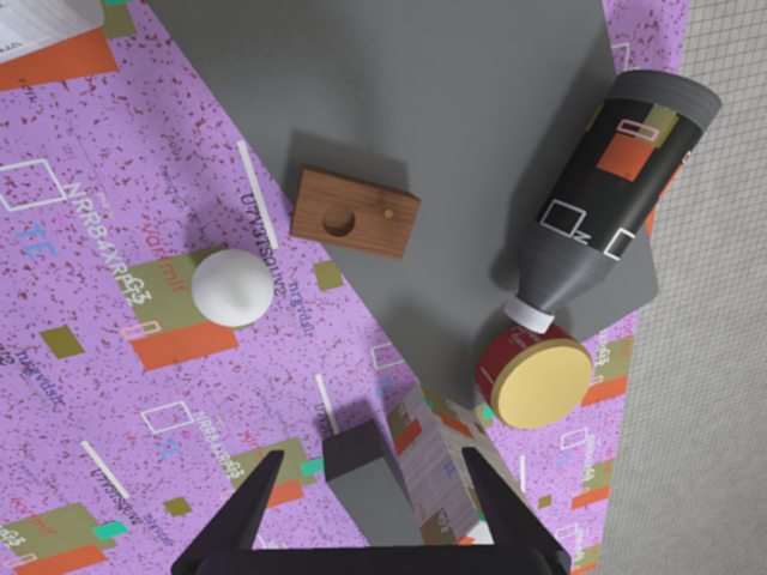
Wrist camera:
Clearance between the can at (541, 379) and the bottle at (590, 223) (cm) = 1.2
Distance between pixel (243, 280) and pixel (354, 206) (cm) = 7.0
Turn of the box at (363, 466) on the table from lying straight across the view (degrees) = 70
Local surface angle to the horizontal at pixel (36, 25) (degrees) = 69
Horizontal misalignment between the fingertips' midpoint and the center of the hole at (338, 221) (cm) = 8.3
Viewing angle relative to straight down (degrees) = 28
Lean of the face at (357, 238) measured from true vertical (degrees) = 90
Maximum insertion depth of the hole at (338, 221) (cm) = 0.6
